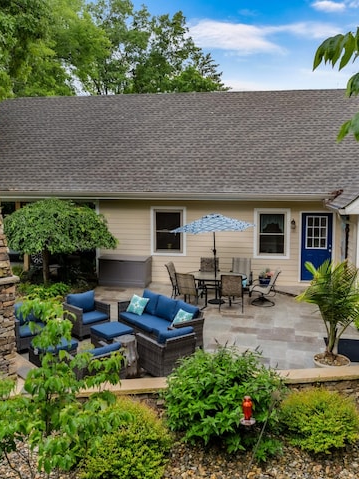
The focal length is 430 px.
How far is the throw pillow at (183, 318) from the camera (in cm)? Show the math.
Opposite edges: (174, 317), (192, 317)
Actual span ≈ 31.3 cm
Span in pixels = 192 - 174 = 18 px
Distance = focal length * actual span / span in pixels = 430 * 31.3 / 18 = 747.7 cm
